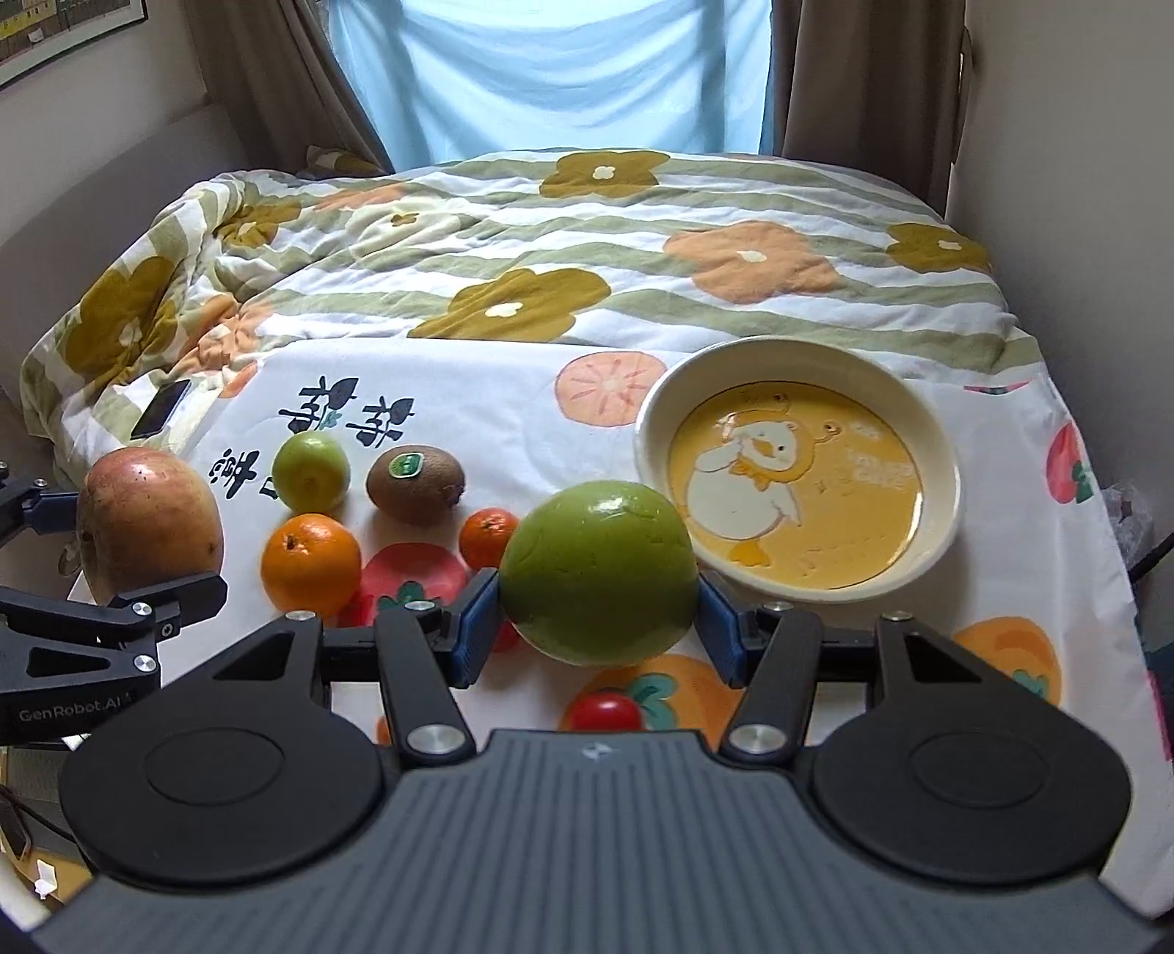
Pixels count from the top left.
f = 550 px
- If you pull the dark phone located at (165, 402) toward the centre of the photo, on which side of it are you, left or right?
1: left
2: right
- 2
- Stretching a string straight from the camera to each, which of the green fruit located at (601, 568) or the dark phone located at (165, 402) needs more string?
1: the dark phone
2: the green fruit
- 1
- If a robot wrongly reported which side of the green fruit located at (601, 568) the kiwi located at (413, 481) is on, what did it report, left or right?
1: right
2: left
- 1
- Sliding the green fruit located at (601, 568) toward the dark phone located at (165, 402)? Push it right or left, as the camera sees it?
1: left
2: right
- 1
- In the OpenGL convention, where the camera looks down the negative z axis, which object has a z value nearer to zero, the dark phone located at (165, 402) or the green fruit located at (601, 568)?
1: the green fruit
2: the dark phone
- 1
